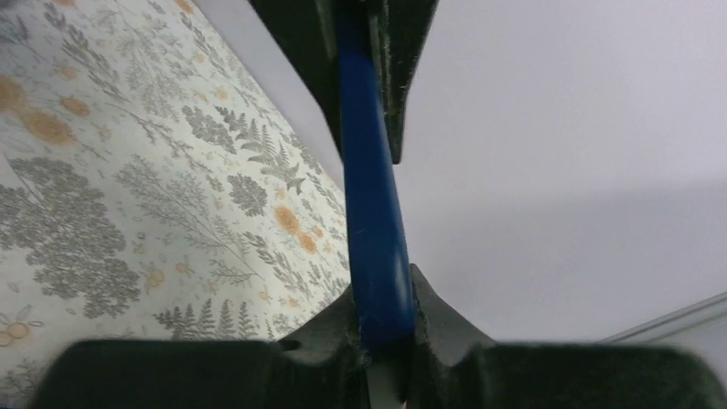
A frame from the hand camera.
The horizontal offset in the image from the tool tip to the flowery table cover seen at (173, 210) is 202 mm to the left.
The approach depth from the fingertips to the flowery table cover is about 162 mm.
